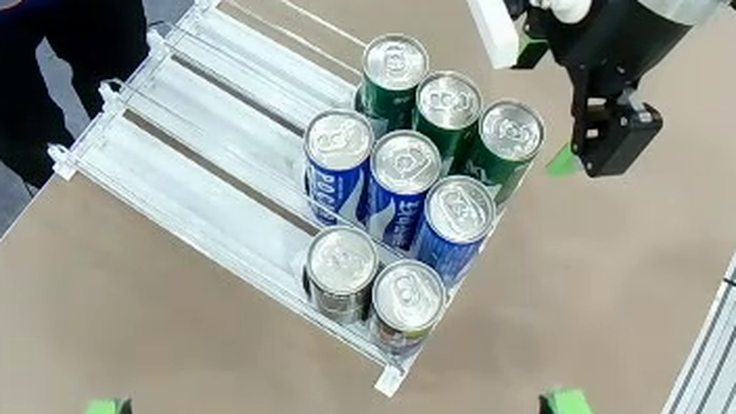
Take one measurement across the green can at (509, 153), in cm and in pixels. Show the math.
Physical span ~ 4.4 cm
Opposite edges: (477, 134), (527, 164)
Apparent span = sqrt((527 - 477)**2 + (164 - 134)**2) = 58 px
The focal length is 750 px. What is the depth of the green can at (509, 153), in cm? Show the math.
Distance = focal length * physical span / apparent span = 750 * 4.4 / 58 = 56.9 cm
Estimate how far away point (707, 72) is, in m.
0.75
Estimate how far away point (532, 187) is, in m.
0.69
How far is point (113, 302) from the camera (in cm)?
64.7
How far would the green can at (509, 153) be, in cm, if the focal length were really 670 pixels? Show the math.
Distance = focal length * physical span / apparent span = 670 * 4.4 / 58 = 50.8 cm
